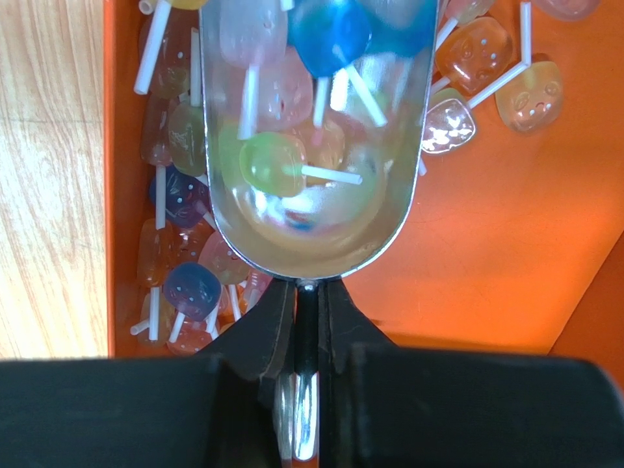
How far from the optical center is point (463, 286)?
189 millimetres

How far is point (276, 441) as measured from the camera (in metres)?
0.060

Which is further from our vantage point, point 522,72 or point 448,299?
point 448,299

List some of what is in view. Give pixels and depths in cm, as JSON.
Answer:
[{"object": "orange tray", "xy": [500, 253], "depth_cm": 18.3}, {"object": "metal scoop", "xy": [325, 229], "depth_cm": 11.5}]

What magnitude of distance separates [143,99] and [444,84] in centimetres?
9.8

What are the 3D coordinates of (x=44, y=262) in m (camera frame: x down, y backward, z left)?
(0.011, -0.153, 0.099)

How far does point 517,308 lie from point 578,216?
0.050m

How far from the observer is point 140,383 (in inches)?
1.26

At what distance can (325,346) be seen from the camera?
0.276 feet

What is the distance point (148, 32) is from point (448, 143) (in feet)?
0.344

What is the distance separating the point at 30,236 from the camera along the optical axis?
14.7 centimetres

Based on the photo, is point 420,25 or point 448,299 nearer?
point 420,25

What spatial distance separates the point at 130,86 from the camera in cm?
12.0

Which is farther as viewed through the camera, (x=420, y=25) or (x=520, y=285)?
(x=520, y=285)

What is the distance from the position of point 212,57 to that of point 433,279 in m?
0.131

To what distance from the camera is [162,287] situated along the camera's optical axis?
6.40 inches

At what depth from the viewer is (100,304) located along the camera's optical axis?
167 millimetres

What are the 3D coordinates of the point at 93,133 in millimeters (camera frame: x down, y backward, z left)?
(-33, -137, 73)
